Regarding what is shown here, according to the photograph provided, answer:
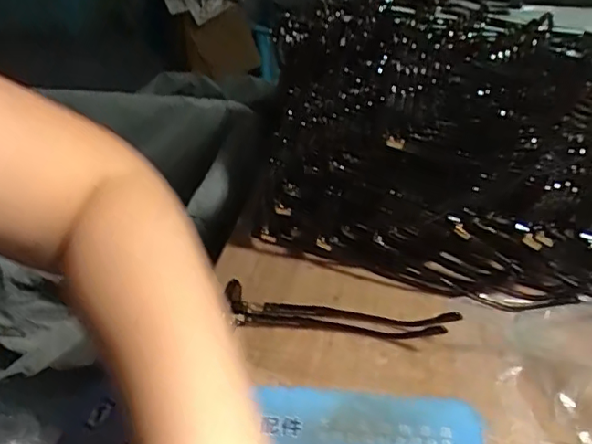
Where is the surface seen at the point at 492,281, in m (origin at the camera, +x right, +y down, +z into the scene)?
(0.139, 0.042, 0.403)

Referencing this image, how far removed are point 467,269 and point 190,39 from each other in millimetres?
1850

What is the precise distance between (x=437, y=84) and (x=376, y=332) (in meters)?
0.197

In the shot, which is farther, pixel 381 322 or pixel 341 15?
pixel 341 15

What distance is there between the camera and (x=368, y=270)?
0.428 metres

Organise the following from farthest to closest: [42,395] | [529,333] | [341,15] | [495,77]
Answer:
1. [42,395]
2. [341,15]
3. [495,77]
4. [529,333]

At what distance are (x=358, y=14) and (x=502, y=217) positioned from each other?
0.309 m

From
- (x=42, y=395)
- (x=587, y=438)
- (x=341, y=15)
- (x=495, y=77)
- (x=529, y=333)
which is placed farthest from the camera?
(x=42, y=395)

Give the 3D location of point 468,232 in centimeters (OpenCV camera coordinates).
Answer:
(12.2, 0.7, 40.5)

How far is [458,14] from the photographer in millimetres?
562

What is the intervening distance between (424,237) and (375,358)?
0.326ft

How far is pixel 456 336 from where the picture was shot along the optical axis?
376mm

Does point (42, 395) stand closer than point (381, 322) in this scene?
No

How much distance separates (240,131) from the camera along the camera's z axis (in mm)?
877

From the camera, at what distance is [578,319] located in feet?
1.245

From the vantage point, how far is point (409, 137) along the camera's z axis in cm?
40.5

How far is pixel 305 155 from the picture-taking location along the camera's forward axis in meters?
0.427

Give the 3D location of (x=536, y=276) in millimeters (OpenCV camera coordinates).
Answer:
(167, 38, 396)

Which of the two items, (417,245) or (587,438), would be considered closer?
(587,438)

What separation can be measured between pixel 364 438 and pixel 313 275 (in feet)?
0.469

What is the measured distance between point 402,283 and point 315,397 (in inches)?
4.90

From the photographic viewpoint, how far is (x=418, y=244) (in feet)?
1.357

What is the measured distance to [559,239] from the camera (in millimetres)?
397
